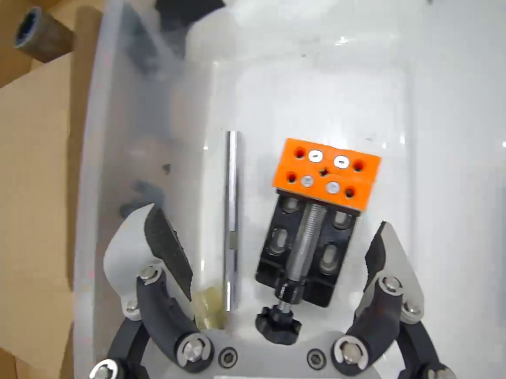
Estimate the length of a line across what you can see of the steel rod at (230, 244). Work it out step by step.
Actual span ≈ 15.6 cm
Edges: (229, 311), (232, 131)
Span in the image = √((232 − 229)² + (311 − 131)²) = 180 px
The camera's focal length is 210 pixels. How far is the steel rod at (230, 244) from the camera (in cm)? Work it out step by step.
Distance from the camera = focal length × actual span / span in the image = 210 × 15.6 / 180 = 18.2 cm
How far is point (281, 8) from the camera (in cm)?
18.4
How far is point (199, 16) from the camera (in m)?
0.155
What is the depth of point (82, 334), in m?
0.103
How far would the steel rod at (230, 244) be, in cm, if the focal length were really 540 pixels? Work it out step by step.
Distance from the camera = focal length × actual span / span in the image = 540 × 15.6 / 180 = 46.8 cm
